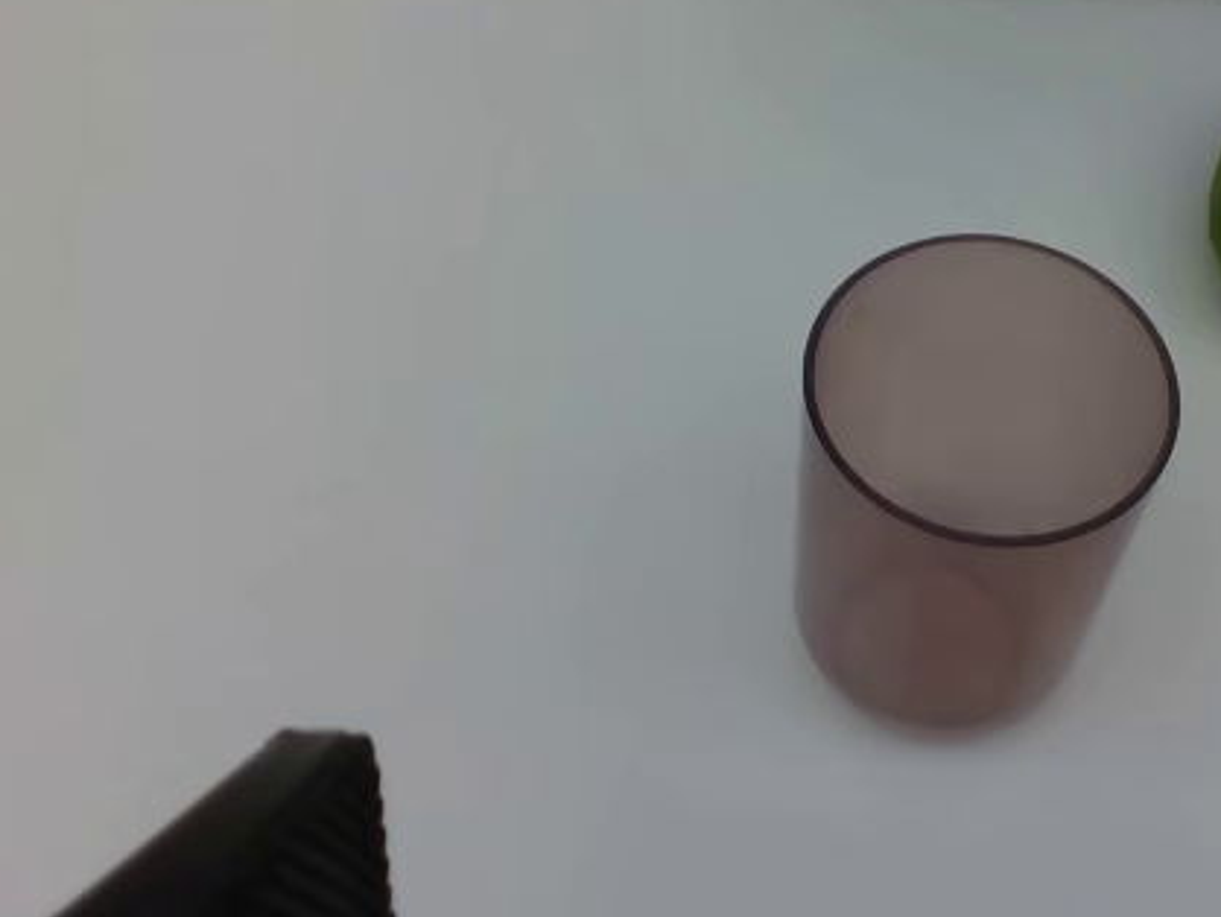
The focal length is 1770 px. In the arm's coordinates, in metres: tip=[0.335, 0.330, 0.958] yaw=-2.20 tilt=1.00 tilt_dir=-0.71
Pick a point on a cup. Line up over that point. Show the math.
Cup: pixel (982, 465)
Where the gripper would land: below the image
Gap right in the image ≈ 0.052 m
Gap up in the image ≈ 0.149 m
Image right, in the arm's axes = (cos(yaw), sin(yaw)) = (cos(-2.20), sin(-2.20)) = (-0.589, -0.808)
Image up, in the arm's axes = (-sin(yaw), cos(yaw)) = (0.808, -0.589)
Move = gap right * image right + gap up * image up = 0.052 * (-0.589, -0.808) + 0.149 * (0.808, -0.589) = (0.090, -0.130) m
Target = tip + move = (0.335, 0.330) + (0.090, -0.130) = (0.425, 0.200) m
Distance to move = sqrt(0.090^2 + (-0.130)^2) = 0.158 m
Lined up already (within 0.02 m)? 0.158 >= 0.02, so no
